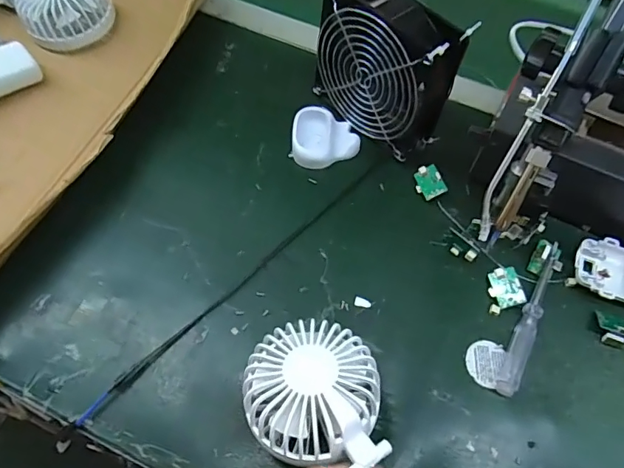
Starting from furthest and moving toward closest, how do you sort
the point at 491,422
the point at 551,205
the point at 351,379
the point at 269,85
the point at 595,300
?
the point at 269,85, the point at 551,205, the point at 595,300, the point at 491,422, the point at 351,379

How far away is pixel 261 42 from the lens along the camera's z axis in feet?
1.692

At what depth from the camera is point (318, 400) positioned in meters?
0.285

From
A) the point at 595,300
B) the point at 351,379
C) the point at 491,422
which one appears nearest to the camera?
the point at 351,379

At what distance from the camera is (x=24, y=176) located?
0.410 metres

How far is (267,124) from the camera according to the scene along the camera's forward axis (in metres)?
0.461

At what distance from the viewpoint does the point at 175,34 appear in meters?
0.457

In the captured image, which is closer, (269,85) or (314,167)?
(314,167)

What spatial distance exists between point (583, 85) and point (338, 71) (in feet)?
0.710

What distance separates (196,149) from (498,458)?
0.346 m

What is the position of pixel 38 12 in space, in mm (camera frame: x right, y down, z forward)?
(-263, -214, 464)

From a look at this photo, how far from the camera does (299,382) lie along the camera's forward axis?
0.290 meters

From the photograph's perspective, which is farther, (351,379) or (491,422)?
(491,422)

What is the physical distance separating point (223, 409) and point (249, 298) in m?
0.082

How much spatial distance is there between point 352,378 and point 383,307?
0.088 m

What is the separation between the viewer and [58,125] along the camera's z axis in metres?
0.432

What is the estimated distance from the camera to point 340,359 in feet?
0.990

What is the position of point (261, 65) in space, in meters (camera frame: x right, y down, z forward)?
(-0.053, -0.175, 0.500)

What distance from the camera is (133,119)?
44.4cm

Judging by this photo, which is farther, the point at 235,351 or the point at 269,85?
the point at 269,85

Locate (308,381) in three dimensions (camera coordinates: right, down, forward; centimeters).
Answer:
(-0.2, 8.9, 29.1)

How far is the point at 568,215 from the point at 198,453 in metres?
0.358

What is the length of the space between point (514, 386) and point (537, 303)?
2.72 inches
